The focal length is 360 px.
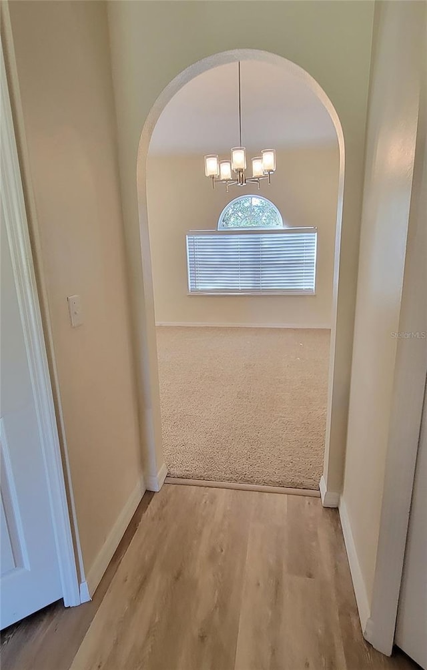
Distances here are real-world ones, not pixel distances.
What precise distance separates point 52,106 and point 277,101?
2920mm

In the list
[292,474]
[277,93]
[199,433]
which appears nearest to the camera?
[292,474]

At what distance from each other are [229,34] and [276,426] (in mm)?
2369

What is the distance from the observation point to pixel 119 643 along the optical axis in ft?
4.33

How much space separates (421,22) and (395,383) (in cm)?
99

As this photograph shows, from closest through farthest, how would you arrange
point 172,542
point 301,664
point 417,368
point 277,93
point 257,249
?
point 417,368 < point 301,664 < point 172,542 < point 277,93 < point 257,249

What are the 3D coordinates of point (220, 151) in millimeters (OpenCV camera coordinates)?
(101, -2636, 5191)

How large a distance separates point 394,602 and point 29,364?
1.46 meters

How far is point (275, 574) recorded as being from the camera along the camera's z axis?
62.4 inches

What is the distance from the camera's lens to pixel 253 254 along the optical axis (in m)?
5.73

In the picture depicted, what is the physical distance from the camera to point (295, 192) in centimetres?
532

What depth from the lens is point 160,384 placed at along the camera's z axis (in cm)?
368

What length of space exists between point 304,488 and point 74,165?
2.01 meters

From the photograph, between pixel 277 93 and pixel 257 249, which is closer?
pixel 277 93

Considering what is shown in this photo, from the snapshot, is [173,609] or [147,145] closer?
[173,609]

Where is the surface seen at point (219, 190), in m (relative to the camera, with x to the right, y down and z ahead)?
(0.09, -2.20, 5.50)

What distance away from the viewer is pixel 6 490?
1280mm

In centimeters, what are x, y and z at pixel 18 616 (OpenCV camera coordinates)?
(-74, 107, 137)

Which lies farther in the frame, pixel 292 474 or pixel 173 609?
pixel 292 474

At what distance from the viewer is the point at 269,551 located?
171cm

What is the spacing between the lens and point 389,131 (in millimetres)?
1208

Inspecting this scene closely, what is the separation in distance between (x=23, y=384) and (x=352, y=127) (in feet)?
5.38

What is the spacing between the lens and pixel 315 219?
5.36 metres
